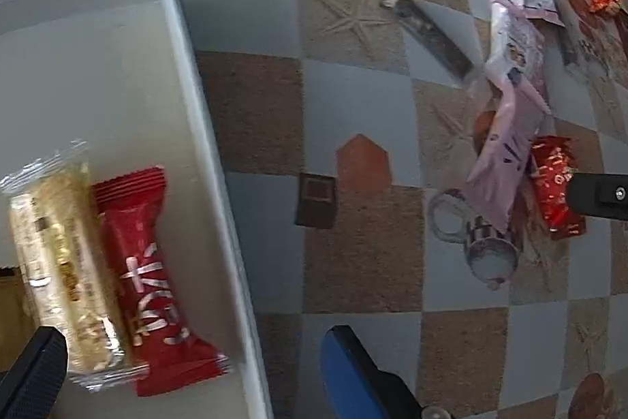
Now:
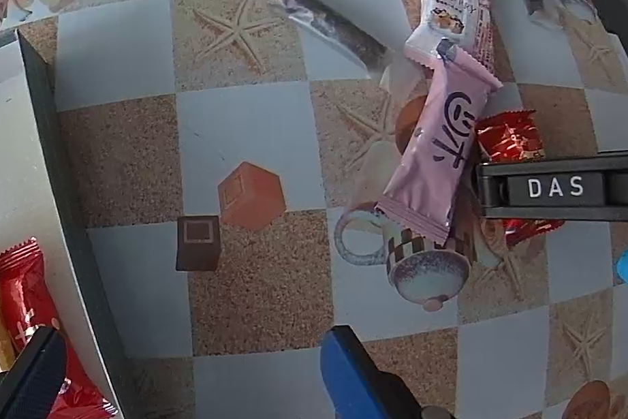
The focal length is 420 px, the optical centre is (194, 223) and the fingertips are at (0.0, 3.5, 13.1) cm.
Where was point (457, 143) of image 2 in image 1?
[521, 151]
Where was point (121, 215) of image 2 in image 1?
[242, 162]
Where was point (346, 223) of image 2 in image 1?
[437, 203]
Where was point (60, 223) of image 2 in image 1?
[208, 153]
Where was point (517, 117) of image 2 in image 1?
[559, 141]
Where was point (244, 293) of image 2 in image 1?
[354, 254]
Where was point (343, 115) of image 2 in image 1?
[436, 112]
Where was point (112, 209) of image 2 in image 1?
[233, 155]
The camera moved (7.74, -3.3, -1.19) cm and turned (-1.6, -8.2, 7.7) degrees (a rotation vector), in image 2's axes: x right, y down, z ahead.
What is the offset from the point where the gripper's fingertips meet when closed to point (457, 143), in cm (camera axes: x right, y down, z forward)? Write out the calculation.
Same point in image 1: (521, 151)
Lens distortion: too large to triangulate
Depth by eye ≈ 16.5 cm
Right of the camera ≈ 12.3 cm
Down from the camera ≈ -3.8 cm
From the fingertips = (right, down, depth) - fingertips = (12.3, -3.8, 16.5) - (0.0, 3.5, 13.1) = (12.3, -7.3, 3.4) cm
If I closed now, would that point be between the fingertips? no
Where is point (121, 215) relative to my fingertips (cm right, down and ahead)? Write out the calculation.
Same point in image 1: (242, 162)
Lens distortion: small
Without the rotation = (242, 162) rotated by (1.6, 8.2, -7.7) degrees = (295, 138)
Shift in x = 295 - 121 = 174 px
Pixels from centre = 295 - 194 = 101 px
Depth = (focal length * move right - pixels from centre * move ahead) / shift = (420 * 7.74 - 101 * (-1.19)) / 174 = (3250.8 - (-120.19)) / 174 = 3370.99 / 174 = 19.4 cm
Right of the camera = (x - centre x) * depth / focal length = (121 - 194) * 19.4 / 420 = -3.4 cm
Down from the camera = (y - centre y) * depth / focal length = (215 - 223) * 19.4 / 420 = -0.4 cm
From the fingertips = (right, down, depth) - fingertips = (-3.4, -0.4, 19.4) - (0.0, 3.5, 13.1) = (-3.4, -3.9, 6.3) cm
If I closed now, would that point be between the fingertips? no
